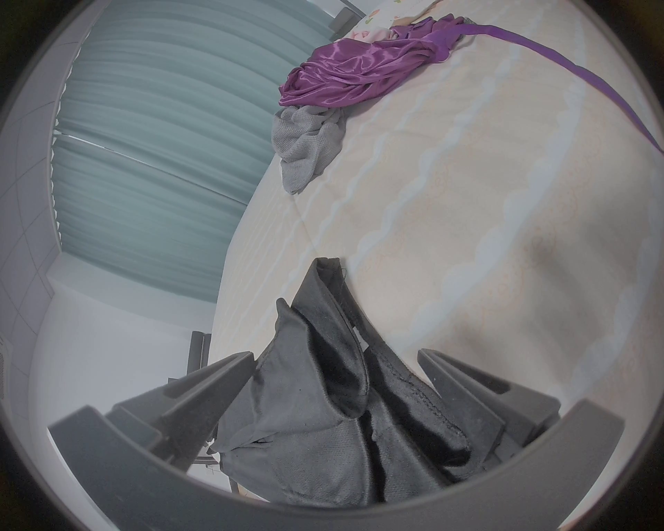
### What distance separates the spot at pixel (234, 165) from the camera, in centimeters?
125 centimeters

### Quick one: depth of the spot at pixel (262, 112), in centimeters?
103 centimeters

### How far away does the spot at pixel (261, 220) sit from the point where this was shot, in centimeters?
55 centimeters

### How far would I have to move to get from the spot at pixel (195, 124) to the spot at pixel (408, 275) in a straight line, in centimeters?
172 centimeters

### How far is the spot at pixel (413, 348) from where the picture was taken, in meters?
0.09 meters

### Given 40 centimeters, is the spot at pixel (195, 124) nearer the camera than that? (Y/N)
N

